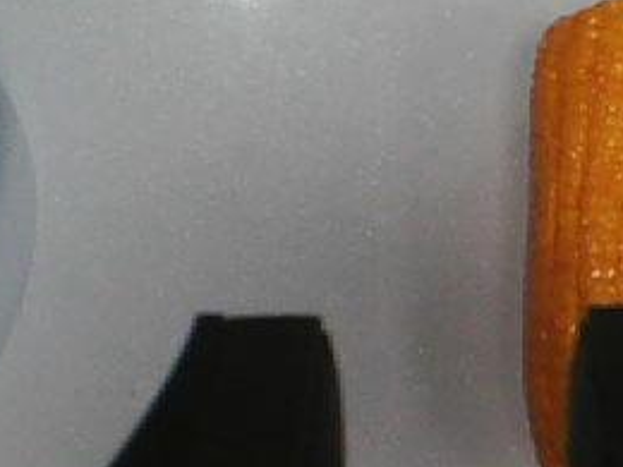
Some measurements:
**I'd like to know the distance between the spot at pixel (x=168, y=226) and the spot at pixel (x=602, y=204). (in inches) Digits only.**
5.1

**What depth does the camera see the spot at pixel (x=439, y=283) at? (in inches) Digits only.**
13.3

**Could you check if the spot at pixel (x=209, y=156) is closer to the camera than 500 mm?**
yes

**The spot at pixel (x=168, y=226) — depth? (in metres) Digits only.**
0.355

